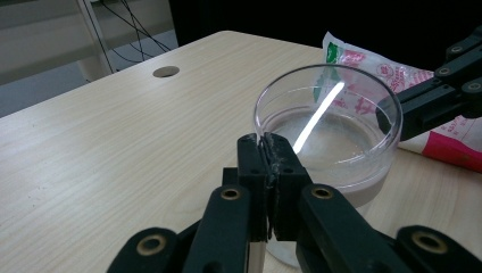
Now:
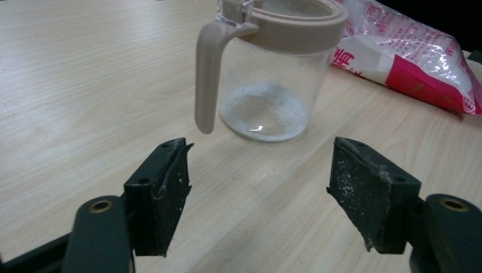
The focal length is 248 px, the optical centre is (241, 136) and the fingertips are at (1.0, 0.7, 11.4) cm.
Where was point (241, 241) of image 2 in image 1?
out of view
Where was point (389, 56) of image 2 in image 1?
[425, 132]
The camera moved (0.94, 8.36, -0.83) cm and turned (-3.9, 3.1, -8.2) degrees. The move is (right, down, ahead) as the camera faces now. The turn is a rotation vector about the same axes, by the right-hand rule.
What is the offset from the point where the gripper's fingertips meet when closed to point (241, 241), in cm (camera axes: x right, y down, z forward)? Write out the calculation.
In image 1: out of view, so can't triangulate
Depth ≈ 13.5 cm
Right of the camera = (x - centre x) · depth / focal length = (241 - 241) · 13.5 / 248 = 0.0 cm
Down from the camera = (y - centre y) · depth / focal length = (241 - 136) · 13.5 / 248 = 5.7 cm
Offset = (right, down, depth) - fingertips = (0.0, 5.7, 13.5) - (1.0, 0.7, 11.4) = (-1.0, 5.0, 2.1) cm
Between the fingers? no
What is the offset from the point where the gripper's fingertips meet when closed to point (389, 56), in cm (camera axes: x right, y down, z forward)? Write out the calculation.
In image 1: (425, 132)
Lens distortion: small
With the camera's turn undone = (425, 132) rotated by (3.9, -3.1, 8.2) degrees = (405, 140)
Shift in y = 140 - 56 = 84 px
Pixels from centre = 140 - 136 = 4 px
Depth = (focal length · move down - pixels from centre · move ahead) / shift = (248 · 8.36 - 4 · (-0.83)) / 84 = (2073.28 - (-3.32)) / 84 = 2076.6 / 84 = 24.7 cm
Right of the camera ≈ 15.0 cm
Down from the camera ≈ -8.1 cm
Offset = (right, down, depth) - fingertips = (15.0, -8.1, 24.7) - (1.0, 0.7, 11.4) = (14.0, -8.8, 13.3) cm
Between the fingers? no
